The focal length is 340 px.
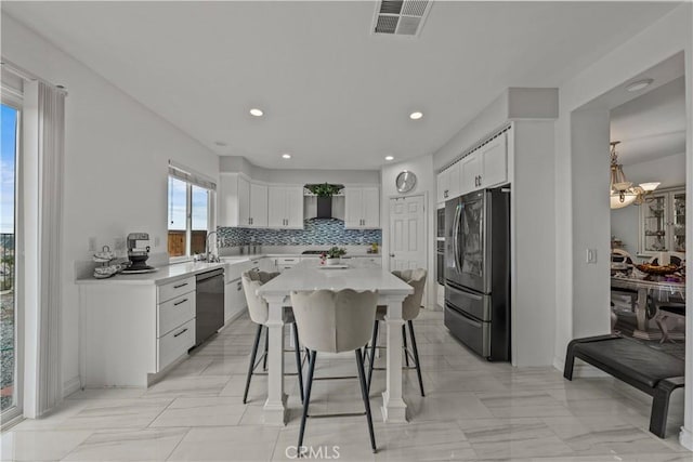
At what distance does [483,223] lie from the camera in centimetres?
328

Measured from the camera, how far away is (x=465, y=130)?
4.10 meters

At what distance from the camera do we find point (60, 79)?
2457 mm

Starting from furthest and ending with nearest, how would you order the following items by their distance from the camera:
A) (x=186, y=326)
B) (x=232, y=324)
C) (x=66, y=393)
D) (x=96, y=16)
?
(x=232, y=324) > (x=186, y=326) > (x=66, y=393) > (x=96, y=16)

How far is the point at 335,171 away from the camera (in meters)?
6.80

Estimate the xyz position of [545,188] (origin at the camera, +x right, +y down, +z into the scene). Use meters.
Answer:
(1.83, -0.39, 3.11)

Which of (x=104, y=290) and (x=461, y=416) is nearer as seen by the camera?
(x=461, y=416)

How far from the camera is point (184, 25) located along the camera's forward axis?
2.13 meters

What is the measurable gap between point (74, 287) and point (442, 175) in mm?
4533

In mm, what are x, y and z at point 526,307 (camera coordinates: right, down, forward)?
(1664, 710, 3119)

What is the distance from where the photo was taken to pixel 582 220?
114 inches

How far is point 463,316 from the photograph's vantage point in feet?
11.9

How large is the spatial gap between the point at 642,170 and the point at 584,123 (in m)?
4.85

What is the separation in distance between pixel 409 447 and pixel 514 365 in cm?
169

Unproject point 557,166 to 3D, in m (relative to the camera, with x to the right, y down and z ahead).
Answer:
(1.92, -0.59, 3.07)

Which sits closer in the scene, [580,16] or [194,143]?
[580,16]

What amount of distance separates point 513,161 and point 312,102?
6.57 feet

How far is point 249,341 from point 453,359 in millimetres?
2227

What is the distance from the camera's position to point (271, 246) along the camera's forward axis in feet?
22.9

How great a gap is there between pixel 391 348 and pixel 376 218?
4.74 metres

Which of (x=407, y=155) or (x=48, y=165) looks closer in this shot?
(x=48, y=165)

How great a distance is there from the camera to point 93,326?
2.66m

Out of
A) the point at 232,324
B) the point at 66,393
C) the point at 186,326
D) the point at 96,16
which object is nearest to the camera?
the point at 96,16
